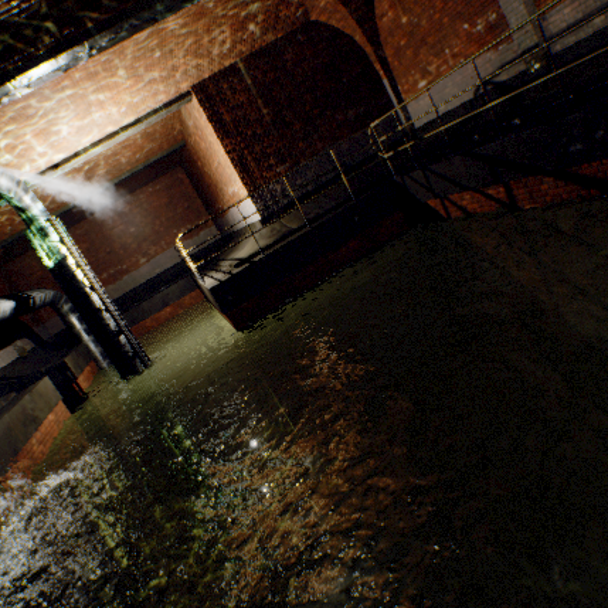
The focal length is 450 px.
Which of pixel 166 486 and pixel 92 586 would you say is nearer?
pixel 92 586

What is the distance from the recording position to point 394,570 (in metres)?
7.70

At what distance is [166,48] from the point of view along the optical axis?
9.62 metres

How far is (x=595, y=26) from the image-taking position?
807 cm

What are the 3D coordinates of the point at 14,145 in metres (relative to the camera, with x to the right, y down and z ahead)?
(-6.32, -3.44, 9.41)

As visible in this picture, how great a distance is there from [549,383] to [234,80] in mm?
10190

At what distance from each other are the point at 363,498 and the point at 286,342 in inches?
148

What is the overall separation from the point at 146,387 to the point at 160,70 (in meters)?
7.82

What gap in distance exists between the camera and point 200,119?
12.6m

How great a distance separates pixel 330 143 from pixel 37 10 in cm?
823

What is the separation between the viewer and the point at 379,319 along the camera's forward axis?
11319 mm

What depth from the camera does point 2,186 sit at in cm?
923

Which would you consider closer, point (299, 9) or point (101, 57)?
point (101, 57)

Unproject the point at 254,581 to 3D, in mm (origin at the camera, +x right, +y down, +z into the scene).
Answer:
(-985, 5407, 8458)

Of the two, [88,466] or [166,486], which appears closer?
[88,466]

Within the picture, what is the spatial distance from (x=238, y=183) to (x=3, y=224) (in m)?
8.24

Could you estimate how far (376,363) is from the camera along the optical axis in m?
11.4

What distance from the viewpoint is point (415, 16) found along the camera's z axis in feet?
36.7

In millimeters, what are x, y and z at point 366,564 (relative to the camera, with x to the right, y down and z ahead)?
(1075, 4664, 8005)

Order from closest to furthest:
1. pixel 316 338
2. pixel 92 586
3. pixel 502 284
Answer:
pixel 92 586
pixel 502 284
pixel 316 338

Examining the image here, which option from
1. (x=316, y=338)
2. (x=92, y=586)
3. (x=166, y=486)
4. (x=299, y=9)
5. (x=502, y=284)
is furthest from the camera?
(x=166, y=486)

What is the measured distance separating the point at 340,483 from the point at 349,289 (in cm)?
442

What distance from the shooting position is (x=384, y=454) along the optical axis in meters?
10.1
